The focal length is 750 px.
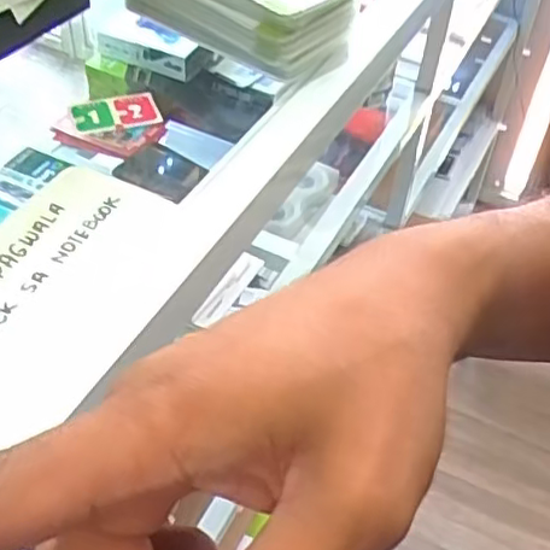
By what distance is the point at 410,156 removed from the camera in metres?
1.177

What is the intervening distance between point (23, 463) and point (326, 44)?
1.504 feet

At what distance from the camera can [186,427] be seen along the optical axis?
173mm

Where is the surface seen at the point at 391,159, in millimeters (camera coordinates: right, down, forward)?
(182, -180, 1160)

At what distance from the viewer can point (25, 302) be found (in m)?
0.396

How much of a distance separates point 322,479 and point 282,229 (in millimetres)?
1022

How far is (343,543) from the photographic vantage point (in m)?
0.171

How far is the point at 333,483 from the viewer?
0.575 feet

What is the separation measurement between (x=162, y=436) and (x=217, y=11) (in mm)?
425

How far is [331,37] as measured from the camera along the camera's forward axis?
1.836ft

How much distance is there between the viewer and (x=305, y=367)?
183 mm

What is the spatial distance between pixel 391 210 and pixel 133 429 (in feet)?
3.684

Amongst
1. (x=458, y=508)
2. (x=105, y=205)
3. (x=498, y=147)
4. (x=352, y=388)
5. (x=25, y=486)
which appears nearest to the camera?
(x=25, y=486)

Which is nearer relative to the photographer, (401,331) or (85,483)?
(85,483)

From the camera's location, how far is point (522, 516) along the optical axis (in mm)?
1510

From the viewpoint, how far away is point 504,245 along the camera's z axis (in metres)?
0.242

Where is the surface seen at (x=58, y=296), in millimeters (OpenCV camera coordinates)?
(-115, 11, 400)

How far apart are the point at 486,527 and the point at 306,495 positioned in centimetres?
144.0

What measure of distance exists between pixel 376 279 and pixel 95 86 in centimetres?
78.5

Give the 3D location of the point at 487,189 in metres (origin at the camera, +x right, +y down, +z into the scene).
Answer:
(0.610, -0.244, 2.121)

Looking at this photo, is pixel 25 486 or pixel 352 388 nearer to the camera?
pixel 25 486

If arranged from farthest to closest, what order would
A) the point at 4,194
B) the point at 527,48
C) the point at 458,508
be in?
the point at 527,48 > the point at 458,508 > the point at 4,194

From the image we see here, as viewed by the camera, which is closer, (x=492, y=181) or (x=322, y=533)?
(x=322, y=533)
